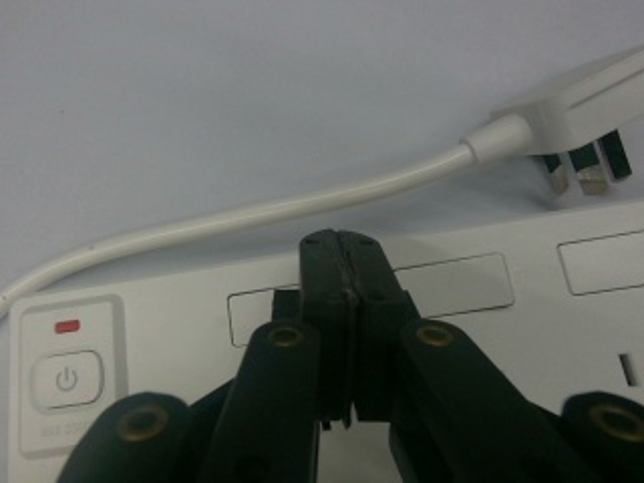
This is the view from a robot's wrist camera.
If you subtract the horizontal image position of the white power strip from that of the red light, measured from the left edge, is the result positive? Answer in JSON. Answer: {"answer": "no"}
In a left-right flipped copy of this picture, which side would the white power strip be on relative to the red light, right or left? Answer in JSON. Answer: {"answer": "left"}
